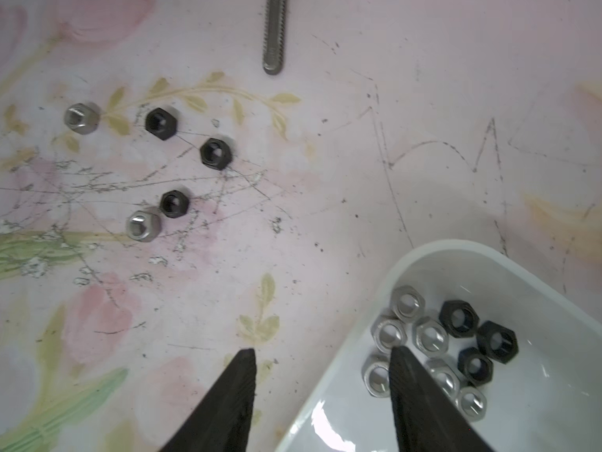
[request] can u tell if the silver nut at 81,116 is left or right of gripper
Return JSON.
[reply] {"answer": "left"}
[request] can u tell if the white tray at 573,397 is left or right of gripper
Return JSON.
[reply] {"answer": "right"}
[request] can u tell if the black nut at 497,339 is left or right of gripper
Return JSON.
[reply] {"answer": "right"}
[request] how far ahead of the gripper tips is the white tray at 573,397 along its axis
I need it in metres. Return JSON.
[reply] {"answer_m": 0.058}
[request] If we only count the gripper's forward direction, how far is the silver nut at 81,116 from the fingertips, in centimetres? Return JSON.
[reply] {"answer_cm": 20.2}
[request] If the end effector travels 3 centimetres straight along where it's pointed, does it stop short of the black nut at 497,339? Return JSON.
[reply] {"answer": true}
